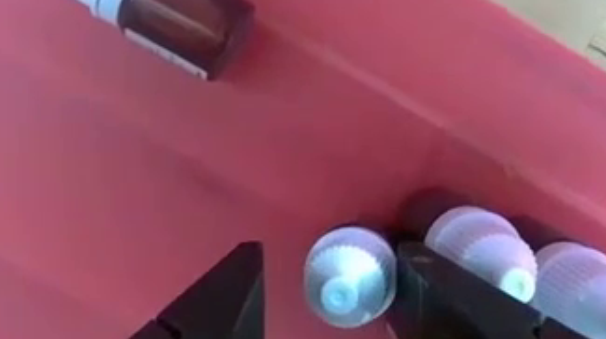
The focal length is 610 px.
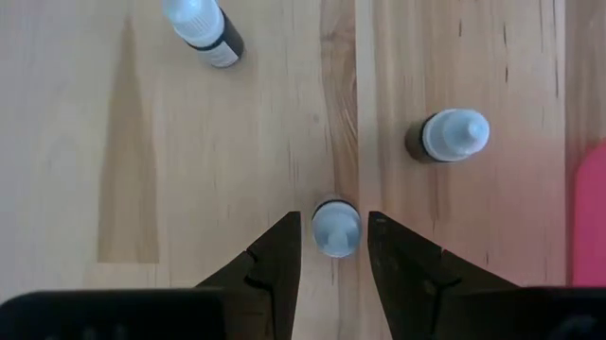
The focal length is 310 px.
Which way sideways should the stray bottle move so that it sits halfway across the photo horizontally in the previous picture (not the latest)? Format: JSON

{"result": "right"}

